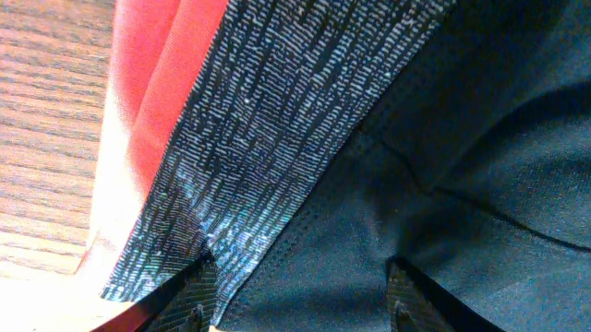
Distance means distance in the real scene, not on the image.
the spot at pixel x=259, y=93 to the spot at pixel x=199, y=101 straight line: 0.6 in
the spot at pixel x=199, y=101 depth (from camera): 2.8 in
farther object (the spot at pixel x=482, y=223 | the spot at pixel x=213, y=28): the spot at pixel x=482, y=223
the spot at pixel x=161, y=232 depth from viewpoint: 3.5 in
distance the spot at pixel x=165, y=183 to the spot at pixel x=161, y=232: 0.7 in
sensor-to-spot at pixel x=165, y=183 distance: 3.2 in
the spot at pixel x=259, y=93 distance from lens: 2.8 in
